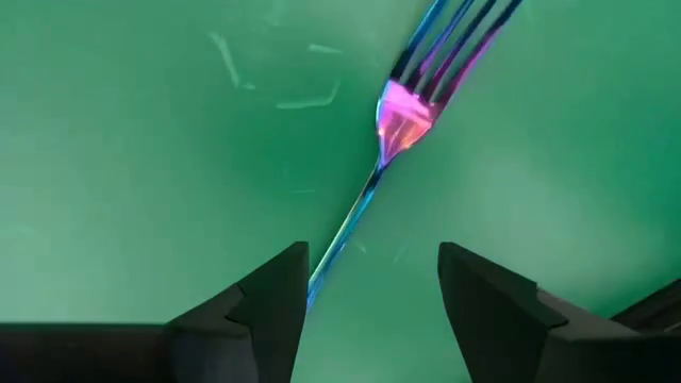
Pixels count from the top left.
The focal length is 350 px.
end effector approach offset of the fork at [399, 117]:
29 mm
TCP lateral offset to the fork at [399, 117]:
Right: 10 mm
